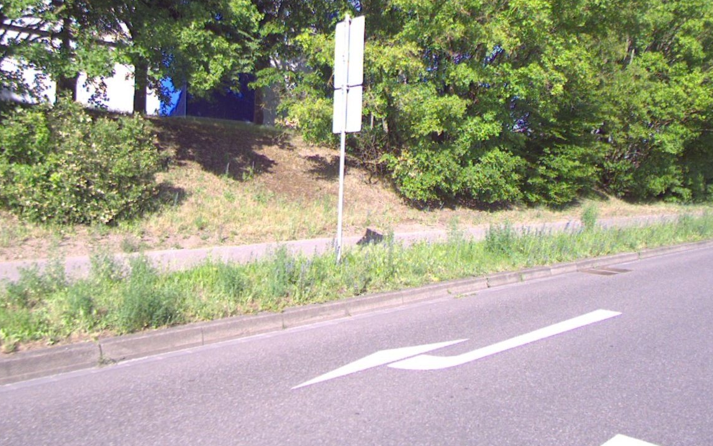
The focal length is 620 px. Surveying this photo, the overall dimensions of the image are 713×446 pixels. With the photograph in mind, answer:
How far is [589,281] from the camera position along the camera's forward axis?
10164 millimetres

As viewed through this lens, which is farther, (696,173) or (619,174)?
(696,173)

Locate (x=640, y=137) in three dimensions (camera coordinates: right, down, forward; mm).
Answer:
(12235, -3662, 29014)

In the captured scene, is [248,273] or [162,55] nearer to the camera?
[248,273]

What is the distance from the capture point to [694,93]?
84.7 feet

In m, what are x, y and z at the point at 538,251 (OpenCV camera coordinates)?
(3.04, 0.45, 11.18)

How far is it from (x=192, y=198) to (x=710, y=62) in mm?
26209

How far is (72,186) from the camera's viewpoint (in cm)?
1061

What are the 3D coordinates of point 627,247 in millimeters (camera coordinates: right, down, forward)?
(5518, 457, 13844)

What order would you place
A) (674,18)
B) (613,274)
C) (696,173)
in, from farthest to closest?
1. (696,173)
2. (674,18)
3. (613,274)

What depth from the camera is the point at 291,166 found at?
16916mm

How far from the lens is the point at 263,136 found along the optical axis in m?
18.2

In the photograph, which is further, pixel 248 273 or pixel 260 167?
pixel 260 167

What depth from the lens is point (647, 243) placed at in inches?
577

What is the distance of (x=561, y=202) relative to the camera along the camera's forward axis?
24.3m

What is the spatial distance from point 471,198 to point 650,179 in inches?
493

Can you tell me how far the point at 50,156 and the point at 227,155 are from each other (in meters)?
6.49

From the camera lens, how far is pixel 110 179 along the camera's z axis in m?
10.4

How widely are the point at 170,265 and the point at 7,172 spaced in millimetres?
3991

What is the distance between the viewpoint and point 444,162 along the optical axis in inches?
680

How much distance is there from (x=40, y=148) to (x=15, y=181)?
0.66 m

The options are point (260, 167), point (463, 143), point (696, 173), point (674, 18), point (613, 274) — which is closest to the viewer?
point (613, 274)

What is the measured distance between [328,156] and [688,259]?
948 centimetres
